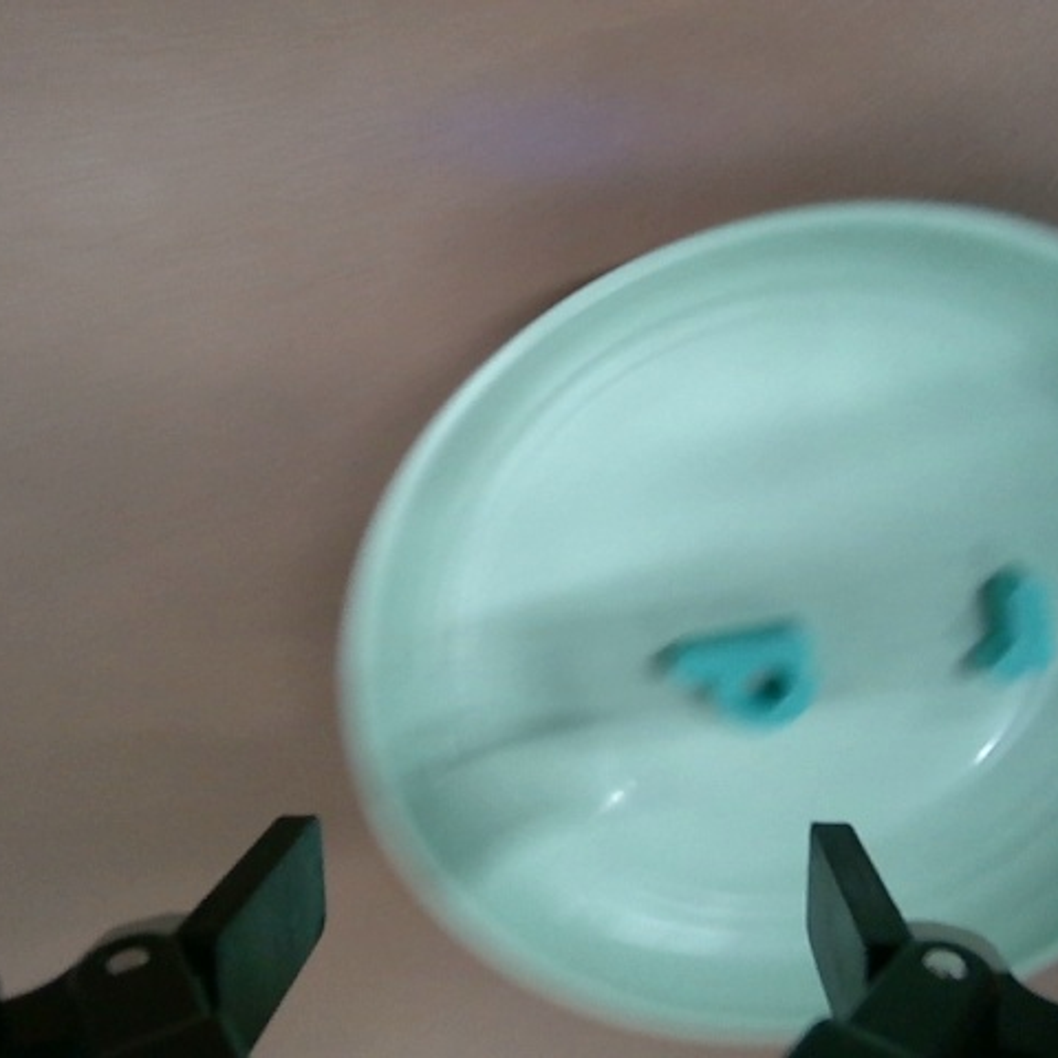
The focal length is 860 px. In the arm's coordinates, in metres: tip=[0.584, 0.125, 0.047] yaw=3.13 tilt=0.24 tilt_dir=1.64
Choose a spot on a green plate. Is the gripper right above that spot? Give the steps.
Green plate: at (823, 417)
Spot straight below the gripper: (578, 720)
Offset right in the picture ≈ 0.054 m
Offset up in the picture ≈ 0.073 m
Picture right, in the arm's axes = (cos(yaw), sin(yaw)) = (cos(3.13), sin(3.13)) = (-1.000, 0.012)
Picture up, in the arm's axes = (-sin(yaw), cos(yaw)) = (-0.012, -1.000)
Move = offset right · picture right + offset up · picture up = 0.054 · (-1.000, 0.012) + 0.073 · (-0.012, -1.000) = (-0.055, -0.072) m
Target = tip + move = (0.584, 0.125) + (-0.055, -0.072) = (0.529, 0.053) m
Length of the move = √((-0.055)² + (-0.072)²) = 0.091 m
Lined up (within 0.02 m)? 0.091 ≥ 0.02, so no
